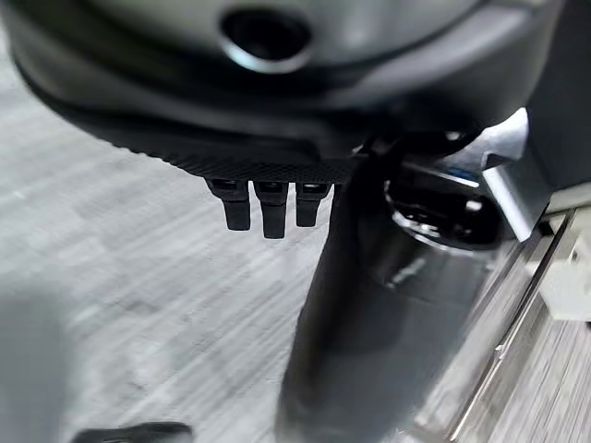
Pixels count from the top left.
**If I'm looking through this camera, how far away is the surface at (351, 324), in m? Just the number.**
0.074

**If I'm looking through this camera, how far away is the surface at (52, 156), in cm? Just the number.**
56.4

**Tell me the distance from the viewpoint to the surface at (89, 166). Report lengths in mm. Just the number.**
585

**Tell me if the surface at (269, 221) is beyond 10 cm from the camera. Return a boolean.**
true

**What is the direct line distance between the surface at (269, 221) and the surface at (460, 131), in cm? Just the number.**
13.8

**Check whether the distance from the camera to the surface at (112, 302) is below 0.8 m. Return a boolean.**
true

